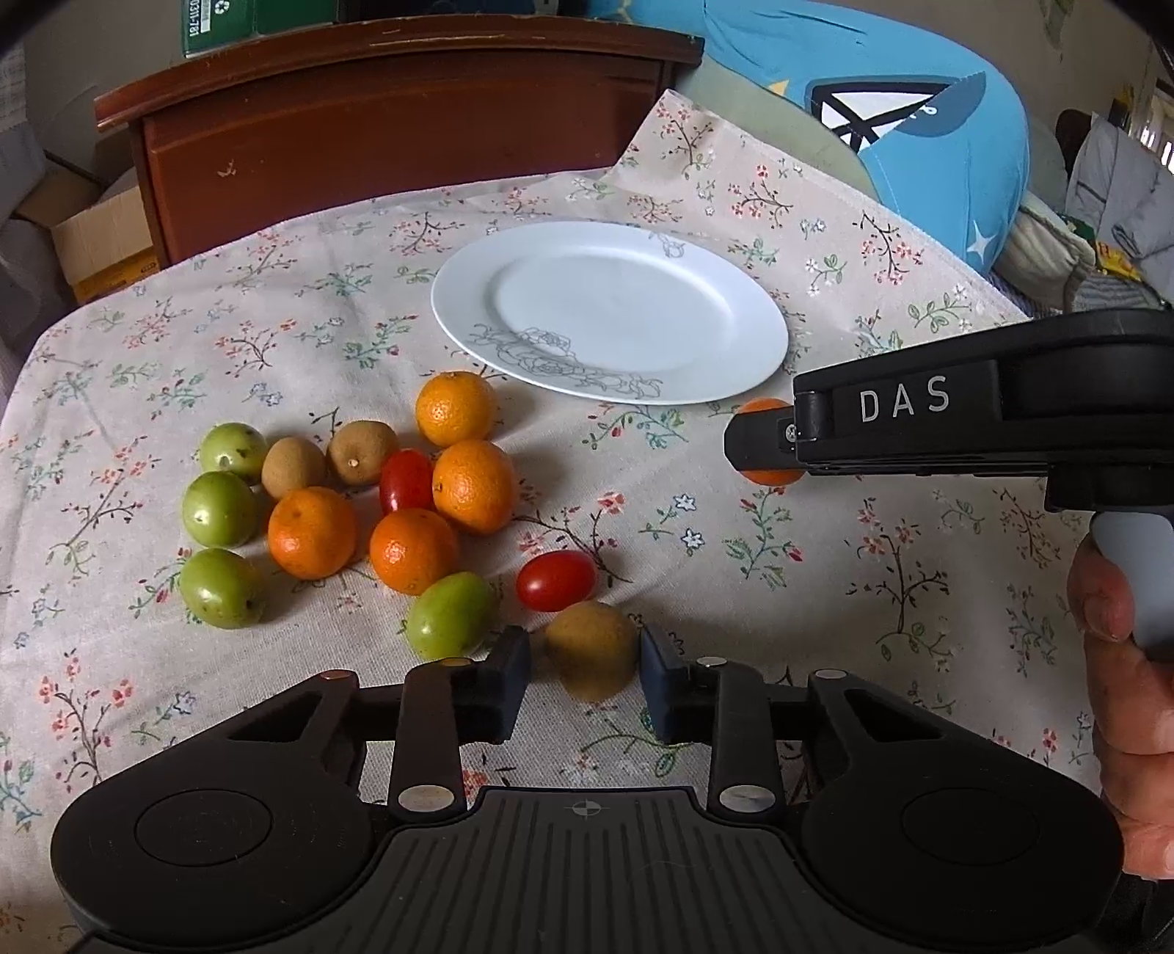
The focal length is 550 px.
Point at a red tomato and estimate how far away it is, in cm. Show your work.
Pixel: (556, 581)
Opposite edges: (516, 581), (595, 581)
Apparent size = 595 - 516 = 79 px
Real size ≈ 2.5 cm
Depth = focal length * real size / apparent size = 550 * 2.5 / 79 = 17.4 cm
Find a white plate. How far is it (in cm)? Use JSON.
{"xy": [585, 310], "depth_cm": 30.0}
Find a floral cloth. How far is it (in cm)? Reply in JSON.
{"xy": [927, 588], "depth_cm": 20.3}
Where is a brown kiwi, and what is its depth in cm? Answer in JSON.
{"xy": [356, 452], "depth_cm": 19.3}
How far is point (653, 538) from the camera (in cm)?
20.6
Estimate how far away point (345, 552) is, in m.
0.173
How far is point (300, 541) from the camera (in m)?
0.163
